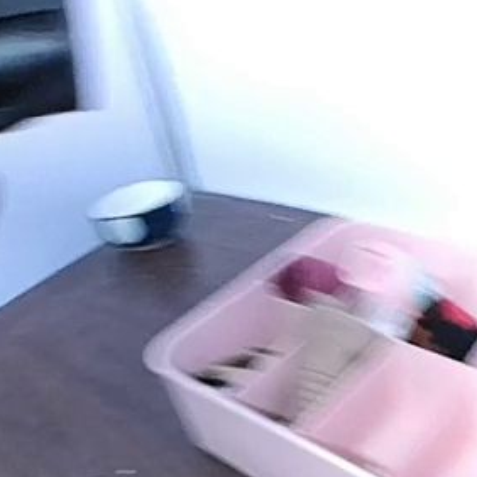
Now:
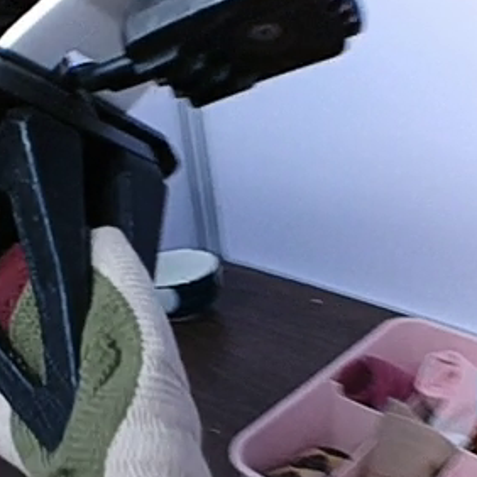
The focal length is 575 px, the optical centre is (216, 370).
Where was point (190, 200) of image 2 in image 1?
[157, 136]
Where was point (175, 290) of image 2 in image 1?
[139, 219]
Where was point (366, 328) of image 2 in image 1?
hidden
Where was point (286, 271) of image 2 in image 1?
[255, 194]
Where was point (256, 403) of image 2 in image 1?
hidden
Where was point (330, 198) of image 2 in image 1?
[285, 116]
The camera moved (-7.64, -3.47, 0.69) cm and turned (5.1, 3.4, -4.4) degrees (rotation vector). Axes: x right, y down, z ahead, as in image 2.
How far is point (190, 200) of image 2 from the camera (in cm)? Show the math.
Same point in image 1: (157, 136)
Lens distortion: too large to triangulate
Estimated depth ≈ 86.2 cm
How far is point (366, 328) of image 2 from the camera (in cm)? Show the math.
Same point in image 1: hidden, so can't triangulate
Estimated depth ≈ 65.2 cm
